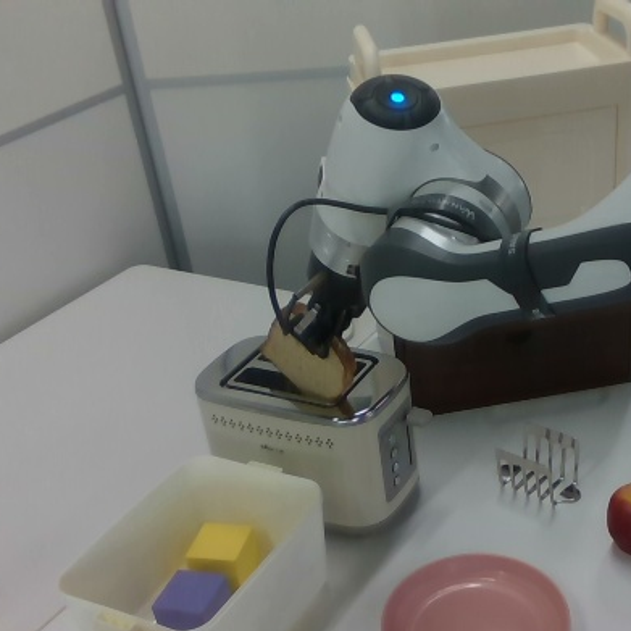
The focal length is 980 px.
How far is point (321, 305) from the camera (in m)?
0.952
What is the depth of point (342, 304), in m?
0.942
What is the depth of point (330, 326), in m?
1.005
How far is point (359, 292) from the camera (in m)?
0.929
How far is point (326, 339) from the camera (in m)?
1.017
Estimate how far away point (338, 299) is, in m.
0.936
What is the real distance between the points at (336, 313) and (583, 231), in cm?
35.7
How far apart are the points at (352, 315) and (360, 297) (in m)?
0.078
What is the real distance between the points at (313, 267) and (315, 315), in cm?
5.5
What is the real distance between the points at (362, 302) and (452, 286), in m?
0.228
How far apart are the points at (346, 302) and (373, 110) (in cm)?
22.2
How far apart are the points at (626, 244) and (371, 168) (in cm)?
22.8
